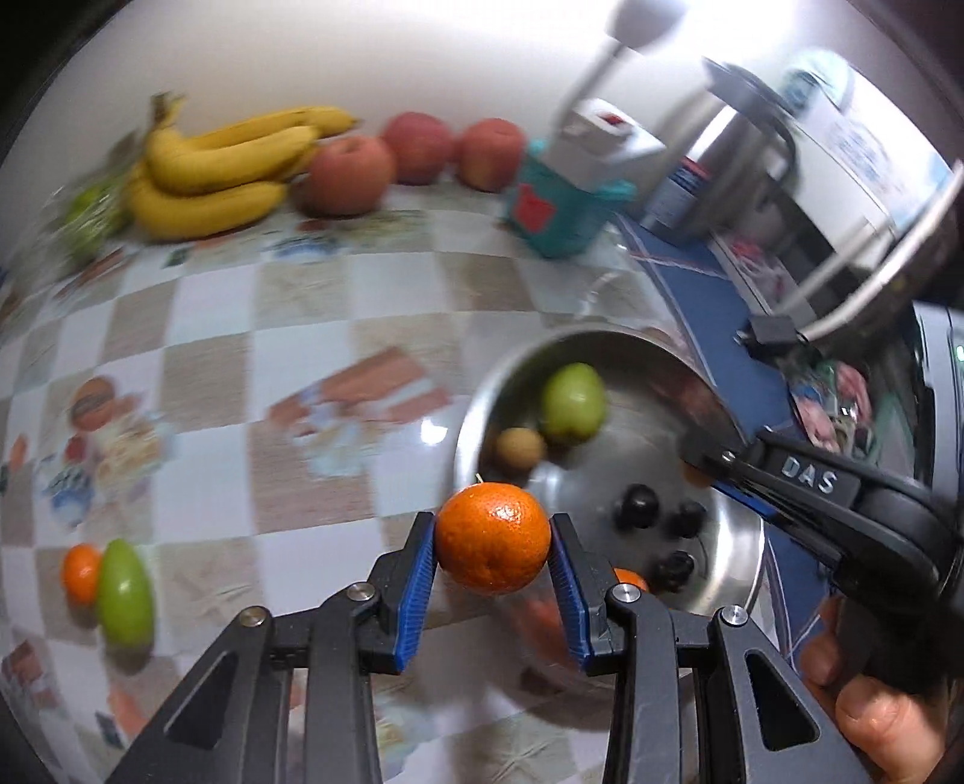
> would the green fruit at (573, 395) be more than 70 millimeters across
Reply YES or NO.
NO
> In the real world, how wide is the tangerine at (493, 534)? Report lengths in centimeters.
3 centimeters
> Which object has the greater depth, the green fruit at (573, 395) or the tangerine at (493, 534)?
the green fruit
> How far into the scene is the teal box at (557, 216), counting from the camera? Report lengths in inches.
10 inches
